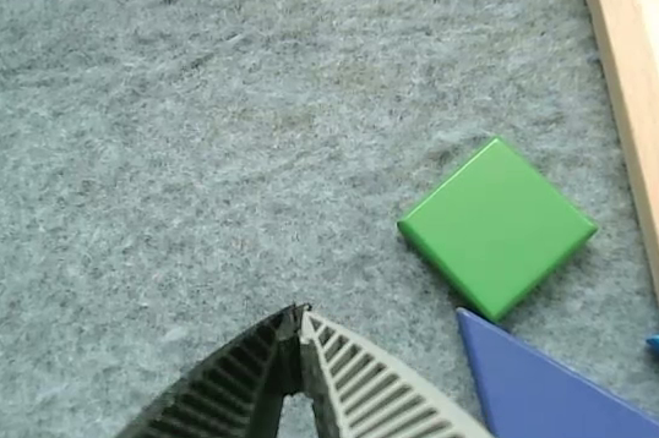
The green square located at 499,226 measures 35 mm across.
